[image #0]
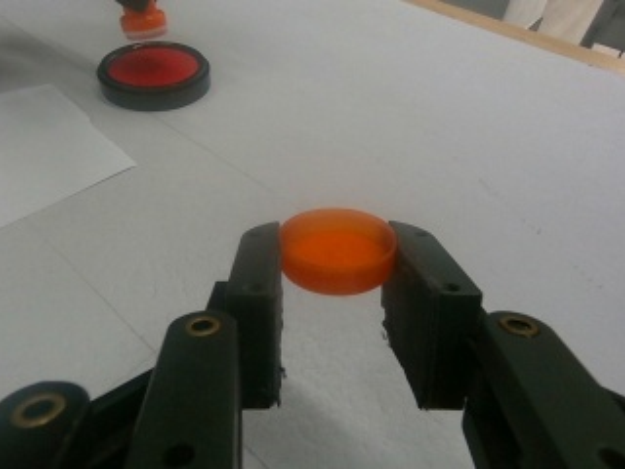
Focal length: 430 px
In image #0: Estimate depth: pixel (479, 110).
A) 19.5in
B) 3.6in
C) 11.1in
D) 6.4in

C) 11.1in

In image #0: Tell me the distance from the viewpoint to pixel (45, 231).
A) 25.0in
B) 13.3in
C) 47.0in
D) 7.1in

D) 7.1in

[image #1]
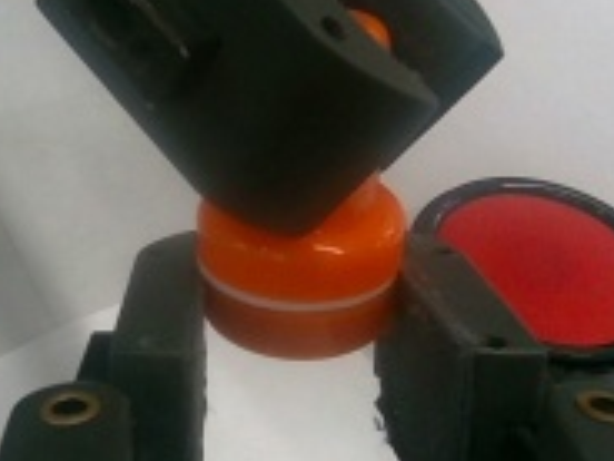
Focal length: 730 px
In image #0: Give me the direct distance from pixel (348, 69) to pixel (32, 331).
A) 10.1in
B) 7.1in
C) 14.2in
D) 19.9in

A) 10.1in

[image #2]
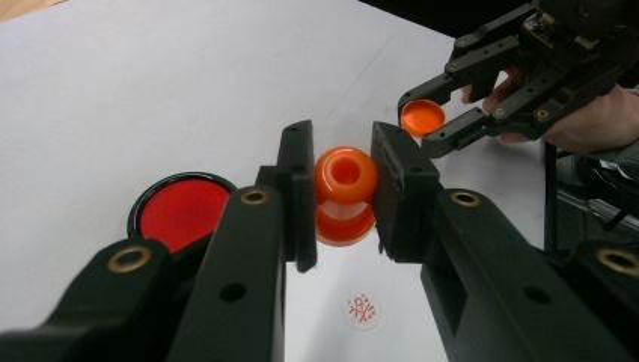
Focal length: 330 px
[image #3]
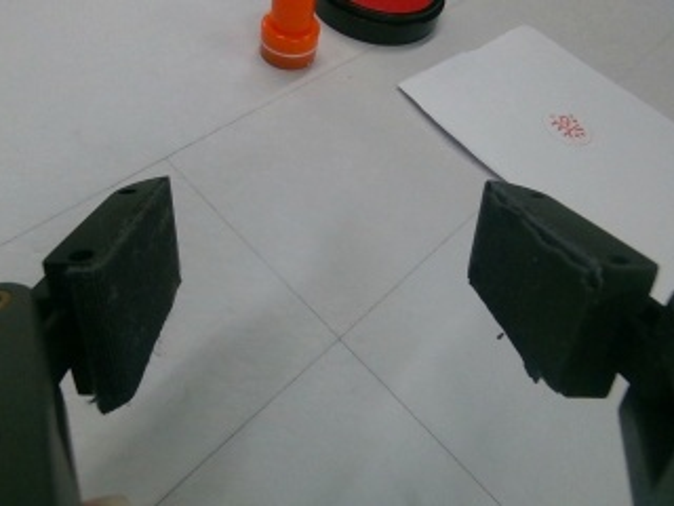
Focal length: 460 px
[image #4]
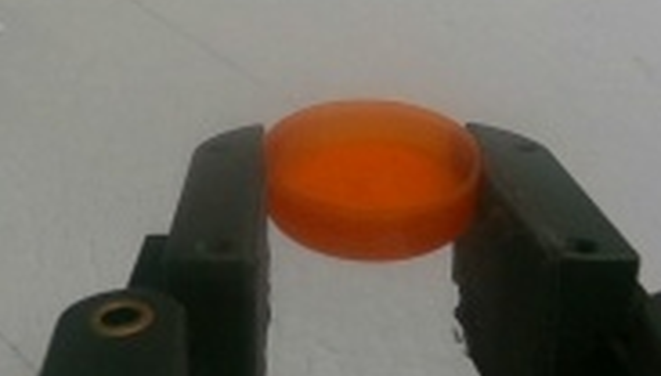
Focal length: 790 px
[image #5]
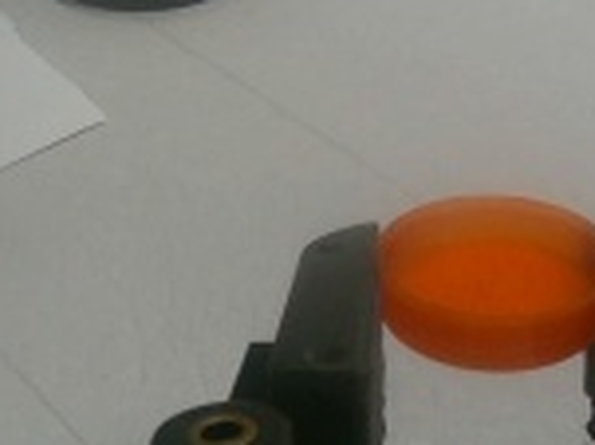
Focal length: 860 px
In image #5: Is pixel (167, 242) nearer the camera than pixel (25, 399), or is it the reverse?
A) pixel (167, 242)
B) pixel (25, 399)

B) pixel (25, 399)

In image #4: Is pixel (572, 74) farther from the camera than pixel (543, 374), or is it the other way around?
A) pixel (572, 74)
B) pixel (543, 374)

A) pixel (572, 74)

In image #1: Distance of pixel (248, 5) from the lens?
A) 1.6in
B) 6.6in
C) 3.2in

C) 3.2in

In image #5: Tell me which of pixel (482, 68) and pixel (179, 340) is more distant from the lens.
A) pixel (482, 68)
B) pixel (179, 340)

A) pixel (482, 68)

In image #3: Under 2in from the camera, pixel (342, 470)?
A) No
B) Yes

A) No

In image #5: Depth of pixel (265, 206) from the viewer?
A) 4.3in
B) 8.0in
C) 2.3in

B) 8.0in

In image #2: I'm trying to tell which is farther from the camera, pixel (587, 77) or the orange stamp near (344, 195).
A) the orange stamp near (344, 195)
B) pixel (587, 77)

B) pixel (587, 77)

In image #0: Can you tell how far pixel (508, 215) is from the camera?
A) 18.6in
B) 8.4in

B) 8.4in

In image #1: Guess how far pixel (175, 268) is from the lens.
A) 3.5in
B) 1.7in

A) 3.5in

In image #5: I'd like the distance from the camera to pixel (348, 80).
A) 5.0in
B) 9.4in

B) 9.4in

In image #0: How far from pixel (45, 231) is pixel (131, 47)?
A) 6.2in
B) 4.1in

A) 6.2in

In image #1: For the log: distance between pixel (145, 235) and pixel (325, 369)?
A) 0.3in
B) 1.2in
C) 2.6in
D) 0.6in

C) 2.6in

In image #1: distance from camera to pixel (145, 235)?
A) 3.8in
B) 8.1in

B) 8.1in

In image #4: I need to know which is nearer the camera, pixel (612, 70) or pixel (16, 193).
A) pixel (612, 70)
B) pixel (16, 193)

B) pixel (16, 193)

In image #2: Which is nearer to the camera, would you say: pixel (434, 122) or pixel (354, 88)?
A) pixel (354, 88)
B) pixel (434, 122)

B) pixel (434, 122)

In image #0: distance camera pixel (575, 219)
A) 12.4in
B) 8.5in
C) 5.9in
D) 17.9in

B) 8.5in

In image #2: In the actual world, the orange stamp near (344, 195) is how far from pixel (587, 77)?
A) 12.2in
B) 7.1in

B) 7.1in

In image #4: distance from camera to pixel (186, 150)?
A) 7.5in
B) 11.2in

A) 7.5in

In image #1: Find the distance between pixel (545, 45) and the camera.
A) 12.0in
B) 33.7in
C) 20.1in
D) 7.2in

A) 12.0in

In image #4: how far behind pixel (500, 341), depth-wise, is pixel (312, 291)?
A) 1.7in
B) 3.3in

B) 3.3in

